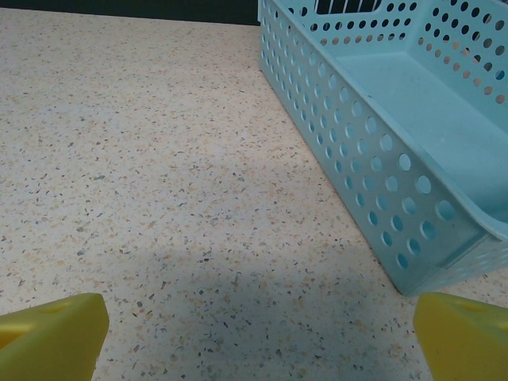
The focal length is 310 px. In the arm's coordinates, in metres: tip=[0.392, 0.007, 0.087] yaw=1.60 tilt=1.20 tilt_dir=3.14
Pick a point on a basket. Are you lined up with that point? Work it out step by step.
Basket: at (392, 89)
Where the gripper would land, going straight down: (246, 370)
Gap right in the image ≈ 0.146 m
Gap up in the image ≈ 0.259 m
Image right, in the arm's axes = (cos(yaw), sin(yaw)) = (cos(1.60), sin(1.60)) = (-0.029, 1.000)
Image up, in the arm's axes = (-sin(yaw), cos(yaw)) = (-1.000, -0.029)
Move = gap right * image right + gap up * image up = 0.146 * (-0.029, 1.000) + 0.259 * (-1.000, -0.029) = (-0.263, 0.138) m
Target = tip + move = (0.392, 0.007) + (-0.263, 0.138) = (0.129, 0.145) m
Distance to move = sqrt((-0.263)^2 + 0.138^2) = 0.297 m
Lined up (within 0.02 m)? 0.297 >= 0.02, so no
